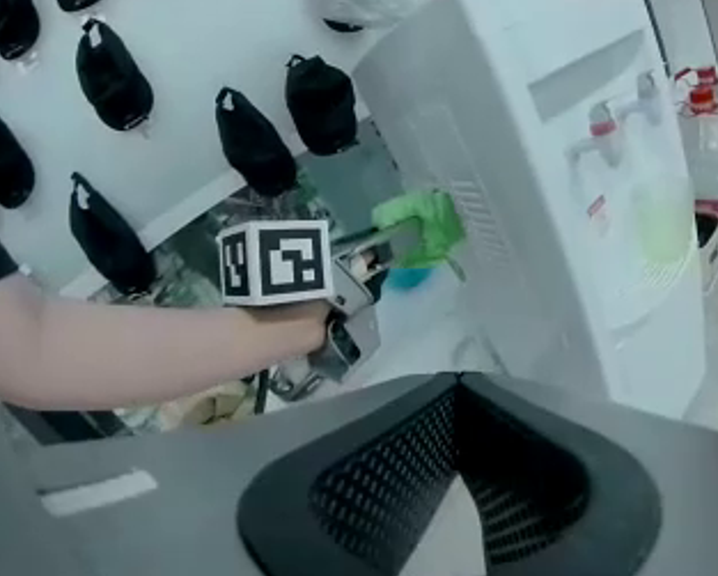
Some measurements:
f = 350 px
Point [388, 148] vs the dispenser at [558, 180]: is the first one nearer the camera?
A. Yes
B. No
B. No
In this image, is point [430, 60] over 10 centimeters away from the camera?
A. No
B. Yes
B. Yes
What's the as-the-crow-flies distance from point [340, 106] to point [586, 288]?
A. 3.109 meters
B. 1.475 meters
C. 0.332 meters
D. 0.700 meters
D. 0.700 meters
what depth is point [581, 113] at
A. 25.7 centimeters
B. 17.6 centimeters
A. 25.7 centimeters
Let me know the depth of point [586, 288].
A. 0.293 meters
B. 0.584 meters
A. 0.293 meters
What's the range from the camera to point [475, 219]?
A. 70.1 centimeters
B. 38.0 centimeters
B. 38.0 centimeters
